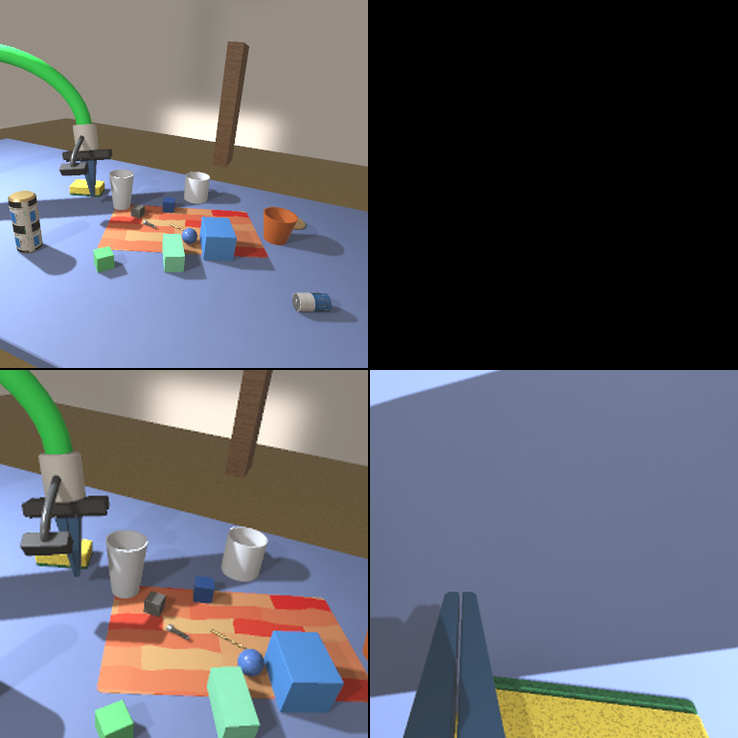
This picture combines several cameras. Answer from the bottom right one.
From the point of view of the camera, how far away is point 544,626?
171 mm

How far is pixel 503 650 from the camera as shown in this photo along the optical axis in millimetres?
177

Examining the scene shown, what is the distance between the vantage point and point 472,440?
131 millimetres

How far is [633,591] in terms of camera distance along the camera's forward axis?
0.539 feet

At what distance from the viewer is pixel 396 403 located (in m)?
0.123

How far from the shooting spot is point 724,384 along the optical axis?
0.128 metres

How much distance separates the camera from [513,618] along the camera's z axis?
16.9 centimetres
